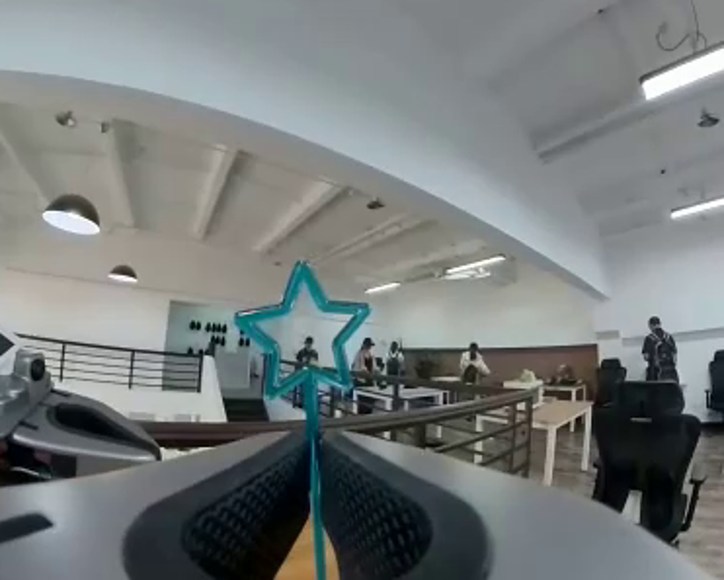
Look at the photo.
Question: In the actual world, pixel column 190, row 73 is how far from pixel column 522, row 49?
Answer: 2.42 m or so.

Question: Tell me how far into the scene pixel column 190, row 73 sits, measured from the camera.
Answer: 0.89 m, roughly.

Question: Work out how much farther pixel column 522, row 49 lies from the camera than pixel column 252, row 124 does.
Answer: Close to 0.82 m.

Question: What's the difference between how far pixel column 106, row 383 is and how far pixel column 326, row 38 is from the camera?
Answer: Estimated 3.12 m.

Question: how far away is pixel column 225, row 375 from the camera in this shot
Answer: 6.93 m, roughly.

